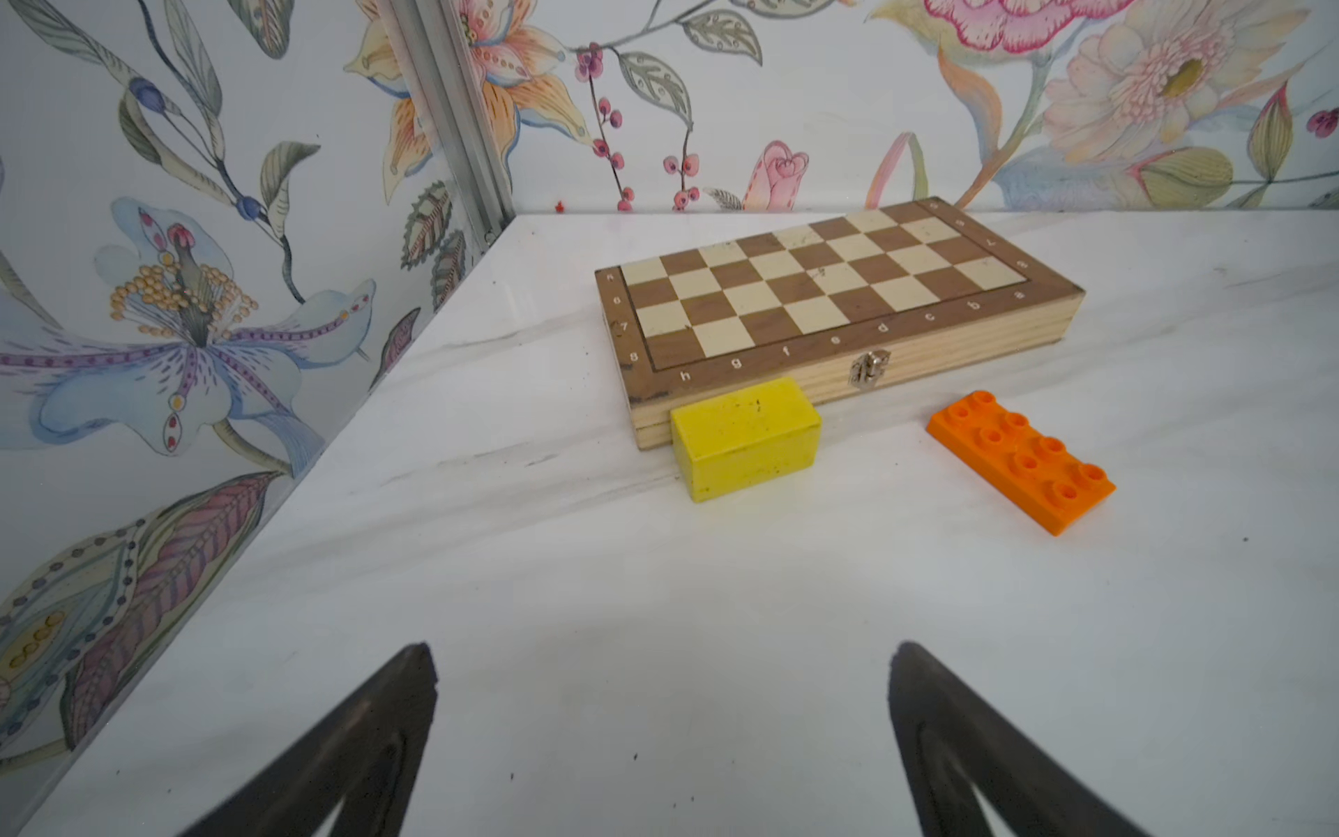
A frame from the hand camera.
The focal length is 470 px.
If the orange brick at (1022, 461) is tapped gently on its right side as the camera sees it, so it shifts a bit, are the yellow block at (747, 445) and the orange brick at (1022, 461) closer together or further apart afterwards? Closer together
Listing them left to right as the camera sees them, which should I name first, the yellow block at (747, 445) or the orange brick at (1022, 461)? The yellow block
